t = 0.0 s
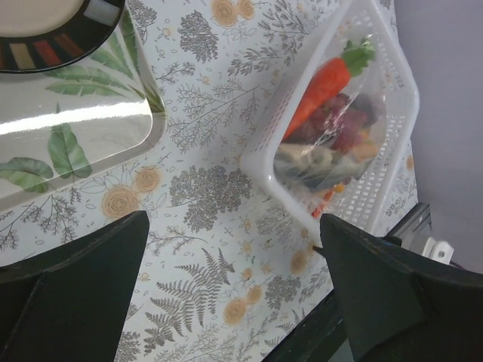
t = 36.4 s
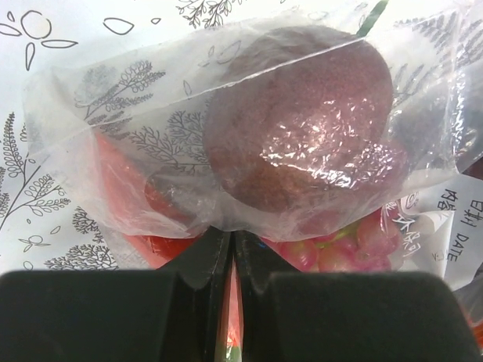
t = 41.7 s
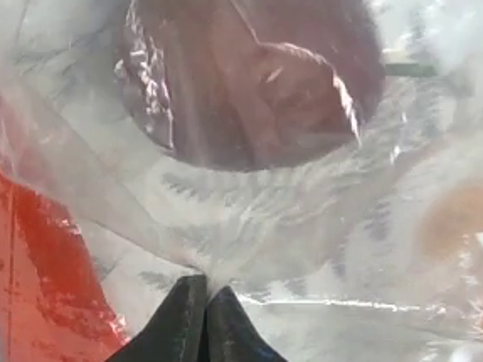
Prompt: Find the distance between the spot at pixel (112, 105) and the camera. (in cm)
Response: 18.7

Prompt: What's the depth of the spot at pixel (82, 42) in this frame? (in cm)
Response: 17.4

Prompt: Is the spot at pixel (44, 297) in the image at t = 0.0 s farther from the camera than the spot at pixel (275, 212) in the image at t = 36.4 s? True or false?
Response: false

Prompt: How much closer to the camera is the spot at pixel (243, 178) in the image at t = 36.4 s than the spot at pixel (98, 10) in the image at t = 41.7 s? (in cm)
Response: 6.0

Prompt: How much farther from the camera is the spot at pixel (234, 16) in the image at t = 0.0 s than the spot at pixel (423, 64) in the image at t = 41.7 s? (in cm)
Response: 18.2

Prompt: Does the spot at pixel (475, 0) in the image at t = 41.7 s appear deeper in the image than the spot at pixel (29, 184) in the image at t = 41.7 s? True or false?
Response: true

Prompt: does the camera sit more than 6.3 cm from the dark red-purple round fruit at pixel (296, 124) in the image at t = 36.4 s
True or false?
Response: true

